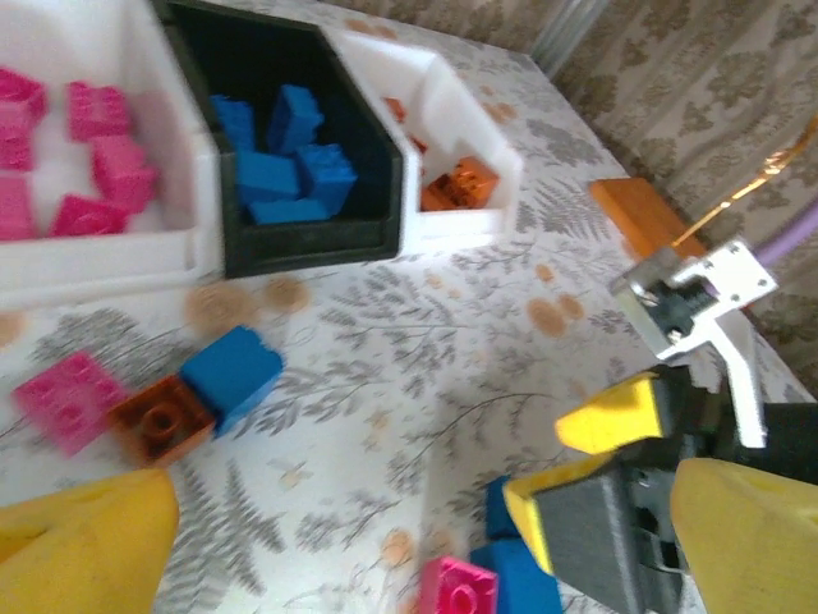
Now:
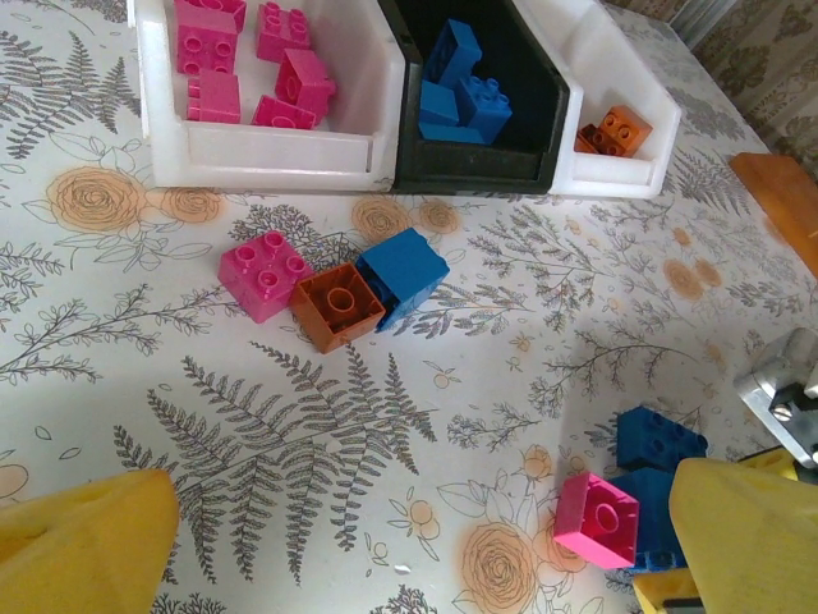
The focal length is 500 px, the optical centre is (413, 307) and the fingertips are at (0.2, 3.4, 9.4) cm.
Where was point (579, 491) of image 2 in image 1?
[434, 578]
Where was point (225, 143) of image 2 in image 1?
[9, 266]
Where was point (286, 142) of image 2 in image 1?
[86, 253]
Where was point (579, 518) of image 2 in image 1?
[434, 609]
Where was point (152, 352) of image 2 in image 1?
out of view
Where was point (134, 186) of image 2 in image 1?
out of view
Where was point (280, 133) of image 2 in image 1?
[77, 244]
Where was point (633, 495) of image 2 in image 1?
[492, 569]
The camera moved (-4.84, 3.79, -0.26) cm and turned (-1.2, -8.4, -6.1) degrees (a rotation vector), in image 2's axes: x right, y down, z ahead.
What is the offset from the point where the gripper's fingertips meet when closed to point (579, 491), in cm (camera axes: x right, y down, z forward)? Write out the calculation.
In image 1: (434, 578)
Lens distortion: small
Corrected for the turn = (434, 578) rotated by (1.2, 8.4, 6.1) degrees = (479, 573)
Disparity in x = 479 - 579 = -100 px
Pixels from centre = 479 - 413 = 66 px
Depth = (focal length * move right - pixels from centre * move ahead) / disparity = (500 * (-4.84) - 66 * (-0.26)) / (-100) = (-2420 - (-17.16)) / (-100) = -2402.84 / (-100) = 24.0 cm
Right of the camera = (x - centre x) * depth / focal length = (579 - 413) * 24.0 / 500 = 8.0 cm
Down from the camera = (y - centre y) * depth / focal length = (491 - 307) * 24.0 / 500 = 8.8 cm
From the fingertips = (right, down, depth) - fingertips = (8.0, 8.8, 24.0) - (0.2, 3.4, 9.4) = (7.8, 5.4, 14.6) cm
Would the fingertips close on that exact spot? no
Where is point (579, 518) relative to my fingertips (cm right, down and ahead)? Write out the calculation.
In image 1: (434, 609)
Lens distortion: small
Corrected for the turn = (434, 609) rotated by (1.2, 8.4, 6.1) degrees = (476, 603)
Disparity in x = 476 - 579 = -103 px
Pixels from centre = 476 - 413 = 63 px
Depth = (focal length * move right - pixels from centre * move ahead) / disparity = (500 * (-4.84) - 63 * (-0.26)) / (-103) = (-2420 - (-16.38)) / (-103) = -2403.62 / (-103) = 23.3 cm
Right of the camera = (x - centre x) * depth / focal length = (579 - 413) * 23.3 / 500 = 7.7 cm
Down from the camera = (y - centre y) * depth / focal length = (518 - 307) * 23.3 / 500 = 9.8 cm
From the fingertips = (right, down, depth) - fingertips = (7.7, 9.8, 23.3) - (0.2, 3.4, 9.4) = (7.5, 6.4, 13.9) cm
Would the fingertips close on that exact spot? no
